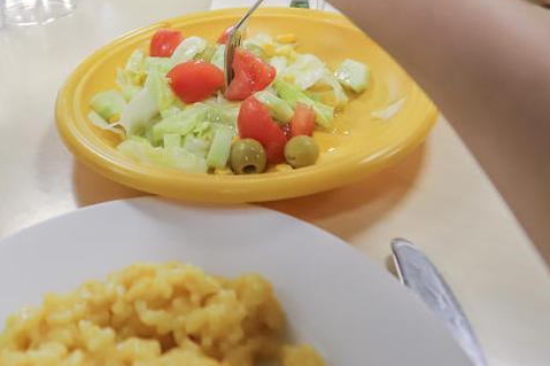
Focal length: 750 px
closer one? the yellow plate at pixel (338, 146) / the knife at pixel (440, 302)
Of the yellow plate at pixel (338, 146) and the knife at pixel (440, 302), nearest the camera position is the knife.

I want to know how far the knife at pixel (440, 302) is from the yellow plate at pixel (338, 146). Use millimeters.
The straight-line distance between the knife at pixel (440, 302) and the yellow plate at pixel (338, 146) is 142 mm.

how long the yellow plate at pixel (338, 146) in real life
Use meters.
From one end to the other, the yellow plate at pixel (338, 146) is roughly 0.230 m.

